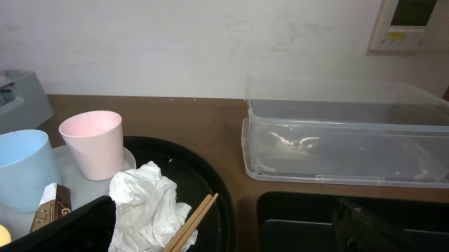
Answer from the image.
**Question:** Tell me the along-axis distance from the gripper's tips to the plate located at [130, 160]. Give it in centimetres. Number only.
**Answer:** 23.2

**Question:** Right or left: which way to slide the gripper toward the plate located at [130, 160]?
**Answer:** left

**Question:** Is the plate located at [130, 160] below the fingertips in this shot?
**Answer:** no

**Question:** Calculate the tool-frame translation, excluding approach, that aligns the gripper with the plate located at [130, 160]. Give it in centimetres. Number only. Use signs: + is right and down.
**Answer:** [-14.8, 13.0]

